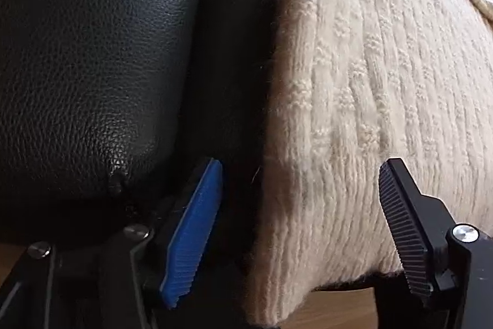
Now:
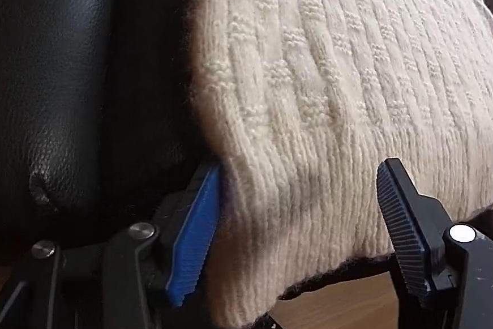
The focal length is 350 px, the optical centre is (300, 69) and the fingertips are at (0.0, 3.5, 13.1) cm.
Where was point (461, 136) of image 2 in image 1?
[473, 176]
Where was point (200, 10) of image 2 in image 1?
[294, 29]
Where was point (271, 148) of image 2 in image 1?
[327, 167]
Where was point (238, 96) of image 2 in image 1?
[312, 117]
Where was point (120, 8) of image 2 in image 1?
[204, 10]
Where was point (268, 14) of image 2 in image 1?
[342, 43]
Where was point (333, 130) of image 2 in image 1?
[380, 157]
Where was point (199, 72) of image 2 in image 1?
[286, 88]
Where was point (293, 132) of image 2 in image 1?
[350, 155]
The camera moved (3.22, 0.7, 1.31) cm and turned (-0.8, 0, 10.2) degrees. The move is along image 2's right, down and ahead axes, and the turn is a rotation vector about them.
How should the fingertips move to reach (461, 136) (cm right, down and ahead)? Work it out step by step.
In image 1: (473, 176)
Lens distortion: too large to triangulate
Depth by eye ≈ 22.1 cm
Right of the camera ≈ 11.2 cm
Down from the camera ≈ 4.7 cm
Offset = (right, down, depth) − fingertips = (11.2, 4.7, 22.1) − (0.0, 3.5, 13.1) = (11.2, 1.2, 9.0) cm
Between the fingers? no
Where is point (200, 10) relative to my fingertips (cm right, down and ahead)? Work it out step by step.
In image 1: (294, 29)
Lens distortion: small
Corrected for the turn = (294, 29) rotated by (0.8, 0, -10.2) degrees = (287, 26)
Disparity in x = 287 − 200 = 87 px
Pixels from centre = 287 − 300 = -13 px
Depth = (focal length × move right − pixels from centre × move ahead) ÷ disparity = (350 × 3.22 − (-13) × 1.31) ÷ 87 = (1127 − (-17.03)) ÷ 87 = 1144.03 ÷ 87 = 13.1 cm
Right of the camera = (x − centre x) × depth ÷ focal length = (200 − 300) × 13.1 ÷ 350 = -3.7 cm
Down from the camera = (y − centre y) × depth ÷ focal length = (10 − 69) × 13.1 ÷ 350 = -2.2 cm
Offset = (right, down, depth) − fingertips = (-3.7, -2.2, 13.1) − (0.0, 3.5, 13.1) = (-3.7, -5.7, 0.0) cm
Between the fingers? no
